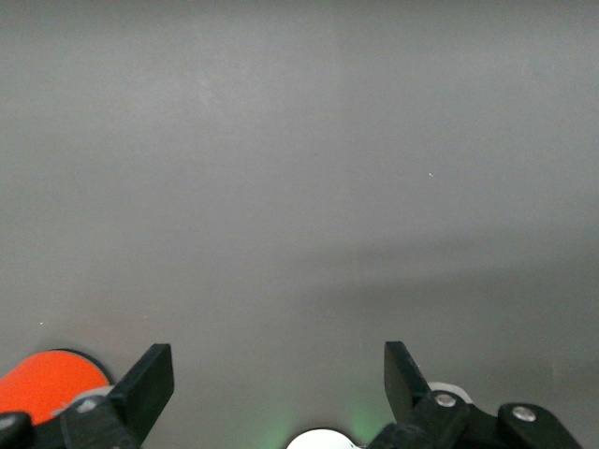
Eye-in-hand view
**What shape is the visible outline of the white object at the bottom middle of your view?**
Rounded, like part of a circle

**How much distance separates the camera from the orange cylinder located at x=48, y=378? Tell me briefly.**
Measured from the camera, the orange cylinder located at x=48, y=378 is 23.1 inches away.

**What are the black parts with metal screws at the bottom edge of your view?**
Your gripper's fingers

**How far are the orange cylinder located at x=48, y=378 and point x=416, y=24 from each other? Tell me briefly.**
As the crow flies, the orange cylinder located at x=48, y=378 to point x=416, y=24 is 31.7 inches.

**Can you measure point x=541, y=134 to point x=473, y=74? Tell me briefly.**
The actual distance between point x=541, y=134 and point x=473, y=74 is close to 5.9 inches.

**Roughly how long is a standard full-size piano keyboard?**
A standard 88-key piano keyboard is about 1.2 metres long.

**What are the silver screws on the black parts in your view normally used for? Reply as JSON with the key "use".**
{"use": "fastening parts together"}

